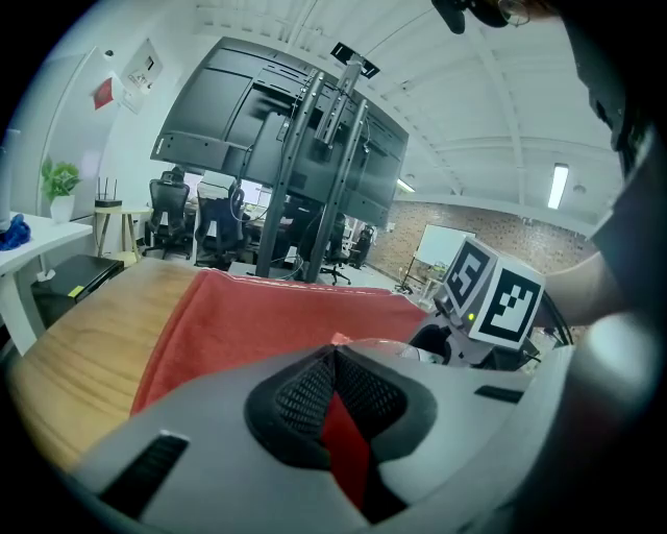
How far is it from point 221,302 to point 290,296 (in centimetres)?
14.7

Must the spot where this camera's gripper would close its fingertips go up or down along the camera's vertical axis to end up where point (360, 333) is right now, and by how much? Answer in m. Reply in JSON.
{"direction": "down", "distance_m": 0.081}

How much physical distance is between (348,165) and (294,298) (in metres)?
0.561

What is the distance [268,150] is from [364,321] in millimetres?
690

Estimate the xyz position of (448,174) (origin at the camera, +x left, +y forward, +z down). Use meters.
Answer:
(-2.697, 2.880, -2.094)

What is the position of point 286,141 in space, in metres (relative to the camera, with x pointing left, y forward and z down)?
(0.166, 0.469, -0.443)

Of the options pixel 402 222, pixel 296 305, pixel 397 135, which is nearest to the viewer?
pixel 296 305

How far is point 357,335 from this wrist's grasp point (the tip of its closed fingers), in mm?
198

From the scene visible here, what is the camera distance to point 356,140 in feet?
1.840

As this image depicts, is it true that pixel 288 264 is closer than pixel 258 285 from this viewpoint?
No

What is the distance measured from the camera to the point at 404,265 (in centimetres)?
460.5

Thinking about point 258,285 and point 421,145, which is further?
point 421,145

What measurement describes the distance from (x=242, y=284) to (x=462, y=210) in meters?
4.916

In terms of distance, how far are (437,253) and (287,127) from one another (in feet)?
12.448

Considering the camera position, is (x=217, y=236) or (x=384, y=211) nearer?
(x=384, y=211)

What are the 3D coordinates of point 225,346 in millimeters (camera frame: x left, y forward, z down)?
(134, 163, 103)

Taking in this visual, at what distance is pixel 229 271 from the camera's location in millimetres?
623

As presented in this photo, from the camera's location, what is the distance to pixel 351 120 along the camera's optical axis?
0.553 metres

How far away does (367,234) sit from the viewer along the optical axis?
4504mm

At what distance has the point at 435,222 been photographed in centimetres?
395.7

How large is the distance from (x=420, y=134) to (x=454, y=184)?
1791 millimetres

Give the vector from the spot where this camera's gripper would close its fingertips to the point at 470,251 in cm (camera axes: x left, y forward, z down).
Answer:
(-12.3, 1.1, -6.6)

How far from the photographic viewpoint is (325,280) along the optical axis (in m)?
2.835

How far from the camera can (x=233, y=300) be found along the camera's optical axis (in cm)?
25.8

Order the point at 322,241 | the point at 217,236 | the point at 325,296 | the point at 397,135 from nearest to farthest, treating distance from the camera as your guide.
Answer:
the point at 325,296 < the point at 322,241 < the point at 397,135 < the point at 217,236

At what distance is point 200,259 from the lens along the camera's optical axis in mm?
1792

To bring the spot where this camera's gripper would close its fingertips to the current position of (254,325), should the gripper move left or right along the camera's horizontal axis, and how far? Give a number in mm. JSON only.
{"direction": "left", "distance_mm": 129}
